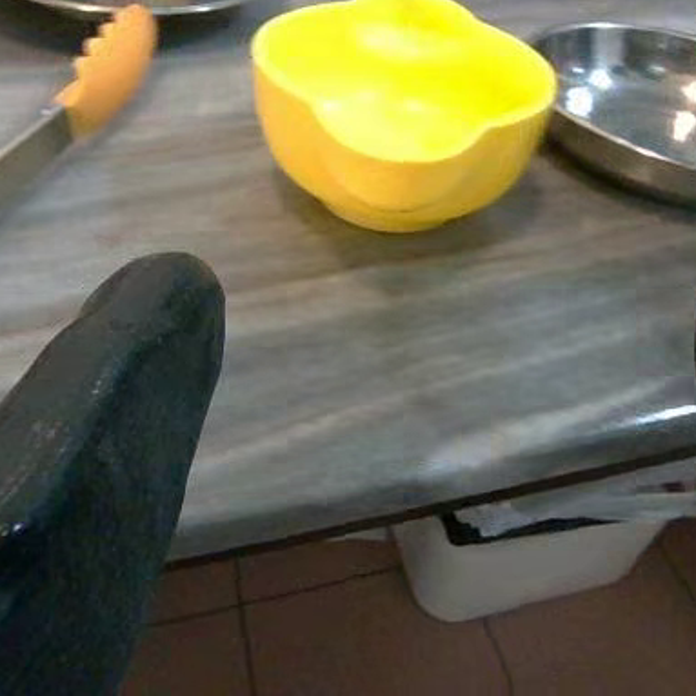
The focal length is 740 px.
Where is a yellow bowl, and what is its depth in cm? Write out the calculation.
Position in the image: (406, 97)
Endpoints: (267, 142), (553, 72)
Span in the image = sqrt((553 - 267)^2 + (142 - 72)^2) = 294 px
Real span: about 10.9 cm
Distance from the camera = focal length * real span / span in the image = 740 * 10.9 / 294 = 27.4 cm
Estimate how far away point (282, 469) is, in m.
0.188
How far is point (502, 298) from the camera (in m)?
0.247
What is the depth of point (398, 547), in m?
0.912
